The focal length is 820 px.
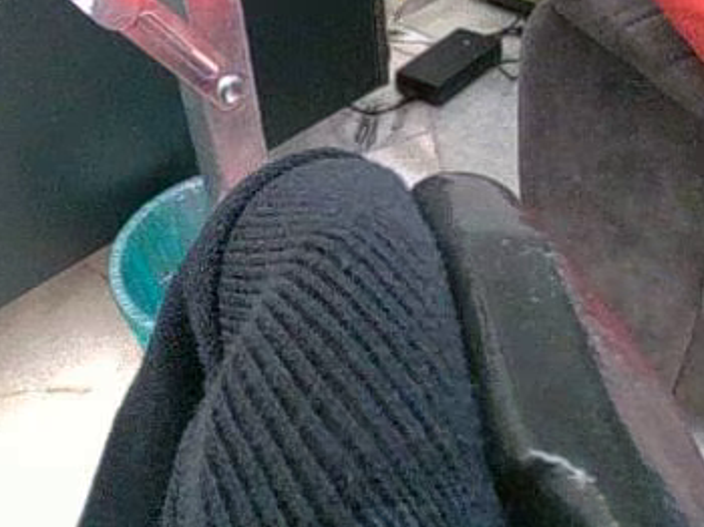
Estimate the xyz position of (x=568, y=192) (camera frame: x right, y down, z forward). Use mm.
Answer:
(205, -69, 797)

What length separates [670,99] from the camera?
0.65 meters

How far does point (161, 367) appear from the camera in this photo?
0.260 feet

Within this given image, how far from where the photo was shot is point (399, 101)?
1.42 m

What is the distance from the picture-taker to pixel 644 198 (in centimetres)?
72.2

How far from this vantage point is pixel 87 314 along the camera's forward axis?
111.2 centimetres

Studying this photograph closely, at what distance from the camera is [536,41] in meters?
0.73

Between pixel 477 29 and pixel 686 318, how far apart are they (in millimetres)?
927

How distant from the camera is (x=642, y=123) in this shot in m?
0.68

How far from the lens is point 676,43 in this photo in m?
0.59

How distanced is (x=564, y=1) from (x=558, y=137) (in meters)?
0.15

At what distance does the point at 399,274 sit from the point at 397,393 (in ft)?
0.03

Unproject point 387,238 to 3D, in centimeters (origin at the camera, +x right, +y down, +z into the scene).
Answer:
(0.3, -0.2, 6.7)

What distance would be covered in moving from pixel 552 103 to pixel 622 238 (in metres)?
0.14

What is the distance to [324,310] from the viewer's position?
61 mm

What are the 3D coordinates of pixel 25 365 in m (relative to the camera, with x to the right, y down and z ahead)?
(-0.436, 0.136, 1.056)

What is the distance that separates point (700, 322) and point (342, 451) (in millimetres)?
763
